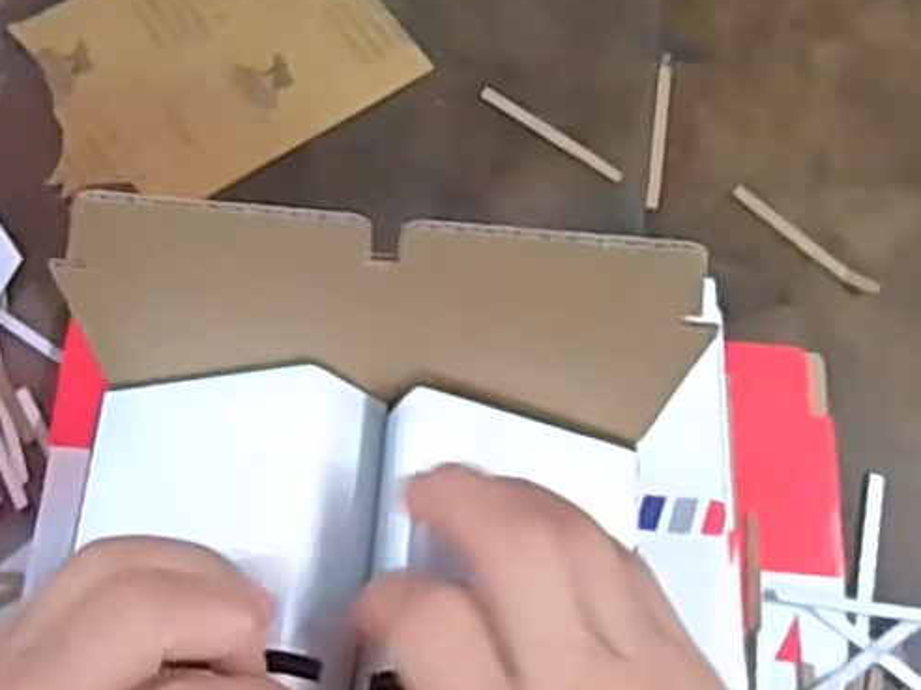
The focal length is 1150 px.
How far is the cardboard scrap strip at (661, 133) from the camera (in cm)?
67.5
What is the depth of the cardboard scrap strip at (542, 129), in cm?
67.2
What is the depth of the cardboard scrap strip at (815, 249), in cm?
64.6
